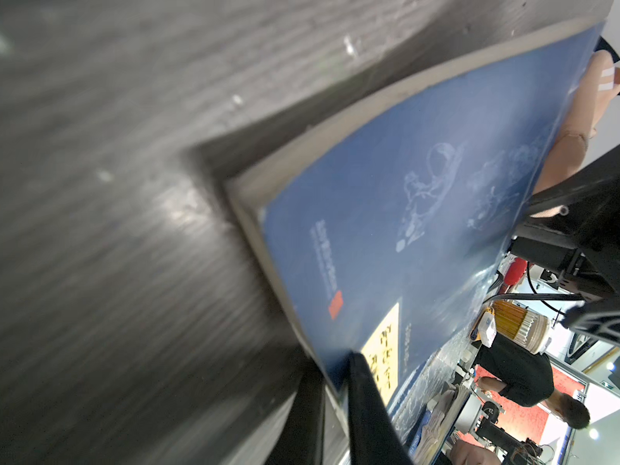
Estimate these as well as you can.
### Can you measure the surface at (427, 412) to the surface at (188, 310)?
About 0.522 meters.

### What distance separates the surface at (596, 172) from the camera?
About 0.130 meters.

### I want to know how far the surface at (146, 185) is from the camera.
About 0.037 meters.

